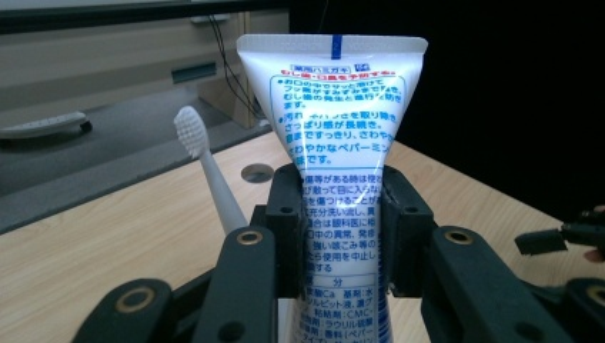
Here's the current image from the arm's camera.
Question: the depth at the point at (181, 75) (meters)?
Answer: 1.34 m

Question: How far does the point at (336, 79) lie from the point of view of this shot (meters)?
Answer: 0.10 m

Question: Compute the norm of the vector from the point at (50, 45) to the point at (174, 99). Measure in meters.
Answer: 0.96 m

